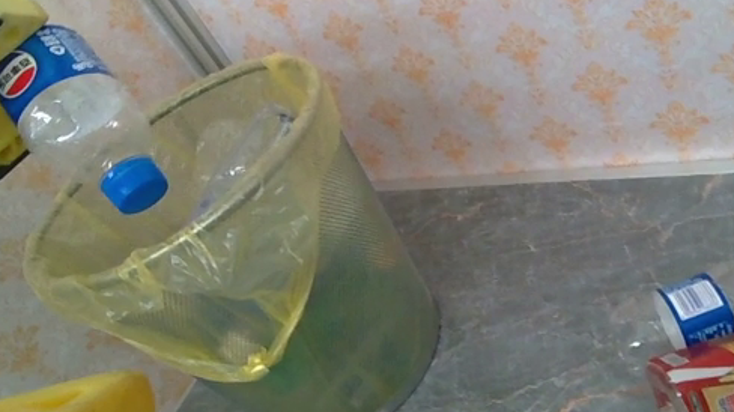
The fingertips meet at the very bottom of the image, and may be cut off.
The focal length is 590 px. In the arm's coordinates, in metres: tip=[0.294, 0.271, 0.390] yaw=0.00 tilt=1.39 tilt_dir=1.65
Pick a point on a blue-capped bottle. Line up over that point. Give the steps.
Blue-capped bottle: pixel (72, 112)
Where the gripper would land: below the picture
Offset right in the picture ≈ -0.215 m
Offset up in the picture ≈ 0.218 m
Picture right, in the arm's axes = (cos(yaw), sin(yaw)) = (cos(0.00), sin(0.00)) = (1.000, 0.000)
Picture up, in the arm's axes = (-sin(yaw), cos(yaw)) = (0.000, 1.000)
Move = offset right × picture right + offset up × picture up = -0.215 × (1.000, 0.000) + 0.218 × (0.000, 1.000) = (-0.215, 0.218) m
Target = tip + move = (0.294, 0.271) + (-0.215, 0.218) = (0.079, 0.489) m
Distance to move = √((-0.215)² + 0.218²) = 0.306 m
Already lined up (within 0.02 m)? 0.306 ≥ 0.02, so no
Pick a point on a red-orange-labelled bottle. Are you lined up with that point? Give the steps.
Red-orange-labelled bottle: pixel (722, 385)
Where the gripper would land: below the picture
Offset right in the picture ≈ 0.060 m
Offset up in the picture ≈ 0.172 m
Picture right, in the arm's axes = (cos(yaw), sin(yaw)) = (cos(0.00), sin(0.00)) = (1.000, 0.000)
Picture up, in the arm's axes = (-sin(yaw), cos(yaw)) = (0.000, 1.000)
Move = offset right × picture right + offset up × picture up = 0.060 × (1.000, 0.000) + 0.172 × (0.000, 1.000) = (0.060, 0.172) m
Target = tip + move = (0.294, 0.271) + (0.060, 0.172) = (0.354, 0.443) m
Distance to move = √(0.060² + 0.172²) = 0.182 m
Lined up (within 0.02 m)? 0.182 ≥ 0.02, so no
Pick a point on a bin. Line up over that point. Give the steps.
Bin: pixel (376, 292)
Where the gripper would land: below the picture
Offset right in the picture ≈ -0.176 m
Offset up in the picture ≈ 0.289 m
Picture right, in the arm's axes = (cos(yaw), sin(yaw)) = (cos(0.00), sin(0.00)) = (1.000, 0.000)
Picture up, in the arm's axes = (-sin(yaw), cos(yaw)) = (0.000, 1.000)
Move = offset right × picture right + offset up × picture up = -0.176 × (1.000, 0.000) + 0.289 × (0.000, 1.000) = (-0.176, 0.289) m
Target = tip + move = (0.294, 0.271) + (-0.176, 0.289) = (0.118, 0.560) m
Distance to move = √((-0.176)² + 0.289²) = 0.338 m
Already lined up (within 0.02 m)? 0.338 ≥ 0.02, so no
